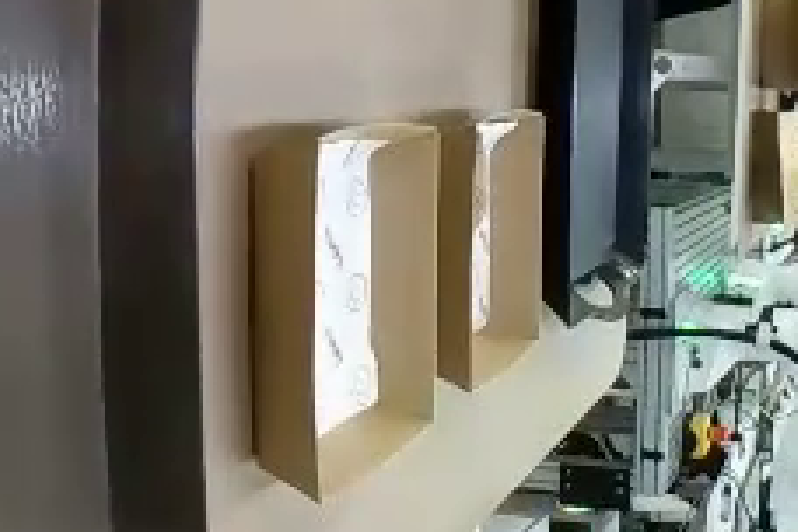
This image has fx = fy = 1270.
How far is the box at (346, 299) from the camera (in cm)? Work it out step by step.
Actual size ≈ 15.8 cm
Edge pixels: (346, 127), (346, 488)
Size in pixels = 488 - 127 = 361 px
Distance from the camera = focal length * actual size / size in pixels = 1270 * 15.8 / 361 = 55.6 cm
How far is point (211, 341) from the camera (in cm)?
46.5
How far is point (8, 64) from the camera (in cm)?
32.9
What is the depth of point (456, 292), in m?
0.655
